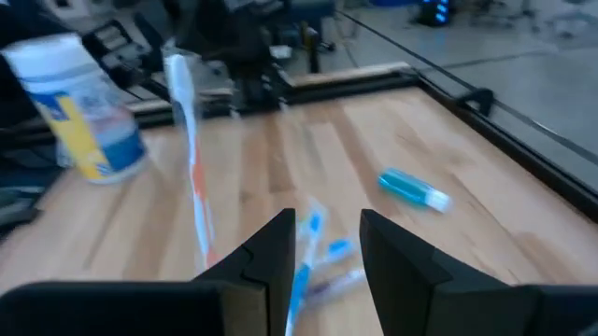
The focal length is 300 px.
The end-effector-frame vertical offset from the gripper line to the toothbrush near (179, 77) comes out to 4.1 centimetres up.
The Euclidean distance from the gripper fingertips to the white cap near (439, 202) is 30.0 centimetres.
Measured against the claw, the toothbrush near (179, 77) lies left.
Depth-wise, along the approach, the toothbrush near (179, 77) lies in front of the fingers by 12.4 centimetres.
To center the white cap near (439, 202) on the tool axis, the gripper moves 15.8 centimetres right and 10.9 centimetres down.
